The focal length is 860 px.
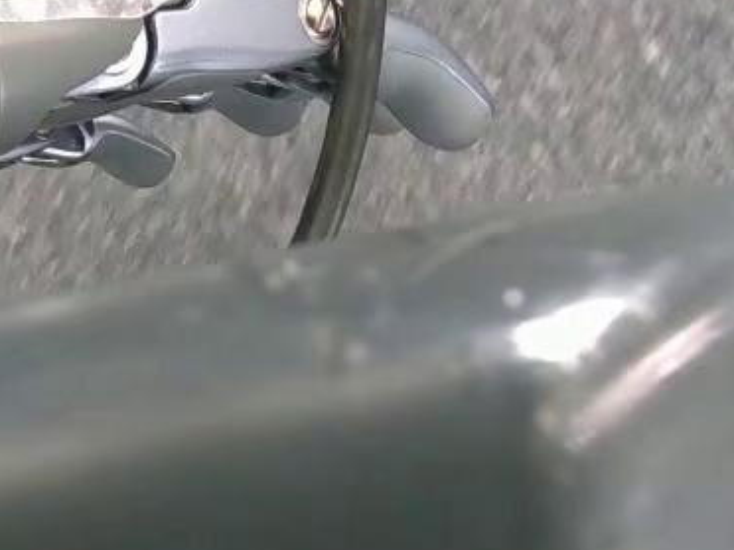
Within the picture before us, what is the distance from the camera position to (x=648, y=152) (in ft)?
2.297

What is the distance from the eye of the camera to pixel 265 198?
69.8cm

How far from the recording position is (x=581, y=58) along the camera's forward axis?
2.242ft

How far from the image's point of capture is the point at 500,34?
2.226ft

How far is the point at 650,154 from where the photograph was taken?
70.0 cm

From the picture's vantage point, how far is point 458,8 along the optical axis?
2.210 feet

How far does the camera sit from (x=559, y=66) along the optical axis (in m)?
0.684

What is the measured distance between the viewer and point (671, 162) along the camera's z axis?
70.2cm

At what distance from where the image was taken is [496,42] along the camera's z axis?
26.74 inches
